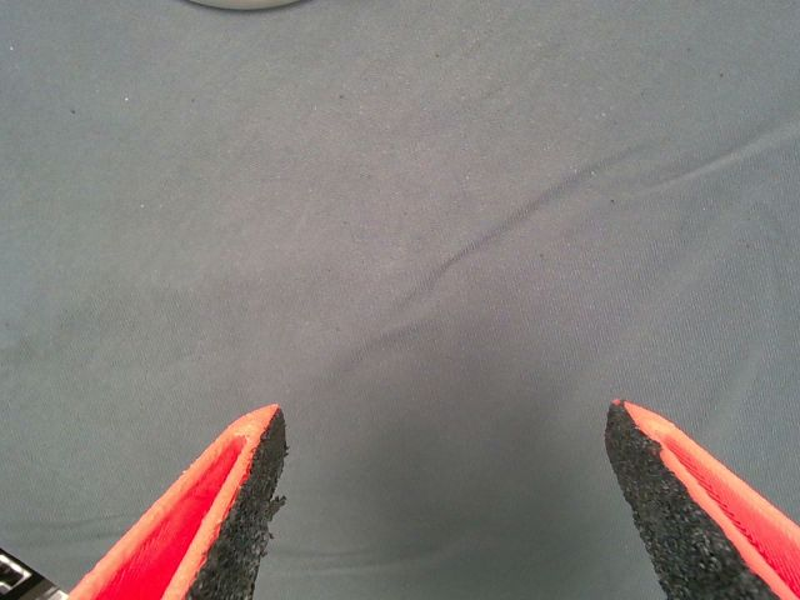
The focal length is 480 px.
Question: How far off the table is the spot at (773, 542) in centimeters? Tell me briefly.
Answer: Relative to the table, the height of the spot at (773, 542) is 13.8 centimetres.

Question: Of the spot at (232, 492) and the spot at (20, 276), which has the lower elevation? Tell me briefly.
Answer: Of the spot at (232, 492) and the spot at (20, 276), the spot at (20, 276) is lower.

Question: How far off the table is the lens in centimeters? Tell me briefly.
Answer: The camera is 19.7 centimetres above the table.

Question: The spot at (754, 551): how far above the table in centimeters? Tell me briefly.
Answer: Relative to the table, the height of the spot at (754, 551) is 13.7 centimetres.

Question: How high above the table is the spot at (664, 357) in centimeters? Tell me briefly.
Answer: Measured up from the table, the spot at (664, 357) is at 0.0 centimetres.

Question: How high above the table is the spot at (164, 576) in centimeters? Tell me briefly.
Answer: Measured up from the table, the spot at (164, 576) is at 13.5 centimetres.

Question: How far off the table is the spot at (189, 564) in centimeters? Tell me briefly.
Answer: Relative to the table, the height of the spot at (189, 564) is 13.7 centimetres.

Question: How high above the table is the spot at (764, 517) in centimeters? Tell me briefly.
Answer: The spot at (764, 517) is 13.5 centimetres above the table.

